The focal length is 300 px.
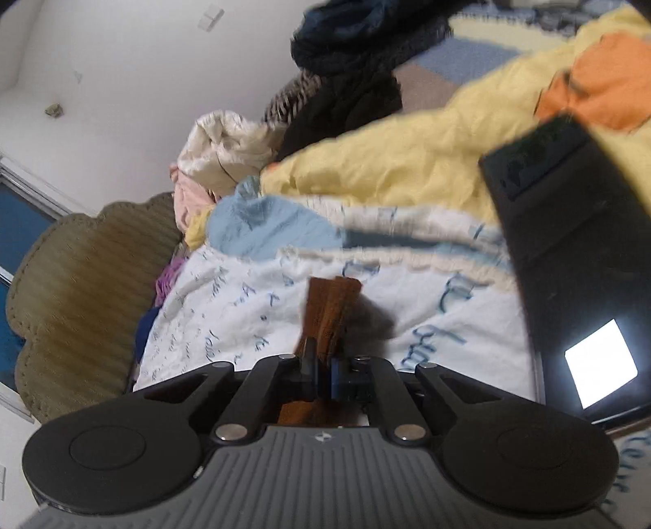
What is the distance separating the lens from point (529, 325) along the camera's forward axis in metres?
0.09

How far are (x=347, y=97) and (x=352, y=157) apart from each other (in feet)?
0.83

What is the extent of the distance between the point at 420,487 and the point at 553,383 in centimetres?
6.5

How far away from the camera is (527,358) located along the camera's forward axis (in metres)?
0.08

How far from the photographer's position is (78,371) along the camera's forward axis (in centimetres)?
96.5

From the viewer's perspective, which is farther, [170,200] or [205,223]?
[170,200]

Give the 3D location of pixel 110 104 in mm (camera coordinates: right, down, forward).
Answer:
(-1530, -1159, 1549)

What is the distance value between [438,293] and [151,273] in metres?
1.75

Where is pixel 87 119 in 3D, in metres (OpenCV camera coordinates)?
(-1.804, -1.120, 1.585)

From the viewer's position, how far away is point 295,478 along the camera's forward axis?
43 mm

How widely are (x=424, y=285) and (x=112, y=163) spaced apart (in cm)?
233.4

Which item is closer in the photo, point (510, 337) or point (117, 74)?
point (510, 337)

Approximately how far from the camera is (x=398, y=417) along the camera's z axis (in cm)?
6.1

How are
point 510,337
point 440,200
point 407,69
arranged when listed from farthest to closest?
point 407,69
point 440,200
point 510,337

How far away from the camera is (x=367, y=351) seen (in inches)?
4.93

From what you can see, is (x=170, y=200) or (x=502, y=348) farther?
(x=170, y=200)

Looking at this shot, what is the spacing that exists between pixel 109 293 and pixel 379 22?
1.59 m

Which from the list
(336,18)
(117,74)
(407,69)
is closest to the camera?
(407,69)

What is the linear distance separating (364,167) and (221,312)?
0.16m

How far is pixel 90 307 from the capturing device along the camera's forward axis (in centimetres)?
116.2

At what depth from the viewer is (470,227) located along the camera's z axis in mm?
127

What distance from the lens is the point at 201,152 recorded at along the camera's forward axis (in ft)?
2.08

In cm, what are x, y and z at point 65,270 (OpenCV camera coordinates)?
(-132.4, 1.9, 113.2)
